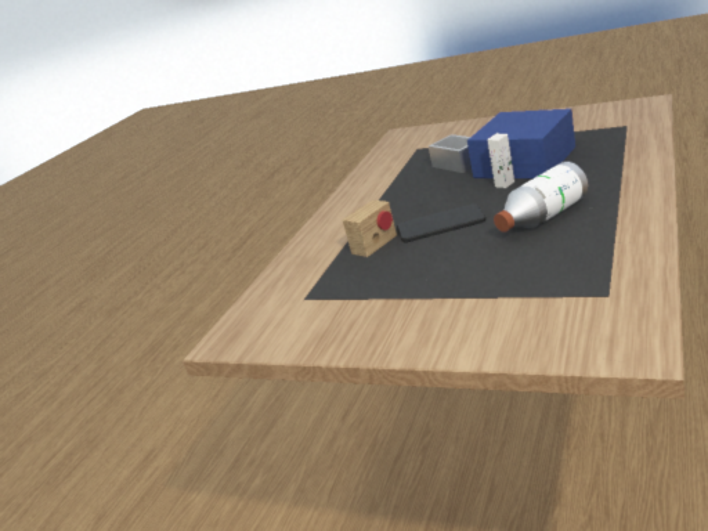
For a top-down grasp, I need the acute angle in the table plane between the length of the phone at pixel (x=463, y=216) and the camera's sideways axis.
about 5°
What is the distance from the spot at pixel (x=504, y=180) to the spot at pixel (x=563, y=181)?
about 17.3 centimetres
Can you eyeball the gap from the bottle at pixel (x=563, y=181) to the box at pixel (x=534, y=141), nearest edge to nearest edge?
about 7.9 centimetres
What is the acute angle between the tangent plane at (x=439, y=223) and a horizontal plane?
about 2°
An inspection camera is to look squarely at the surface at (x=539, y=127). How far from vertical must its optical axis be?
about 1°
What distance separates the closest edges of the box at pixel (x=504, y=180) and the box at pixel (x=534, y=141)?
about 1.1 centimetres
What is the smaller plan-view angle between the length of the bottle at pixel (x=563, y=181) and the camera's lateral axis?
about 36°
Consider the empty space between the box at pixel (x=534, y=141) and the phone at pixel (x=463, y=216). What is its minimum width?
about 12.1 centimetres
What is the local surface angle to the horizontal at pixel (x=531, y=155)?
about 90°
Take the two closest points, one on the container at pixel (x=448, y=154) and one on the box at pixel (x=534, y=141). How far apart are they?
about 1.3 centimetres
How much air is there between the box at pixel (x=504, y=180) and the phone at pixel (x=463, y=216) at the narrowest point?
about 8.2 centimetres
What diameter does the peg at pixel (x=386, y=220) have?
about 3.2 centimetres
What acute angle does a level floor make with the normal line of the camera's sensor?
about 27°
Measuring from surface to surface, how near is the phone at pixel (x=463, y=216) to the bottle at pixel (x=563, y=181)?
about 5.1 centimetres
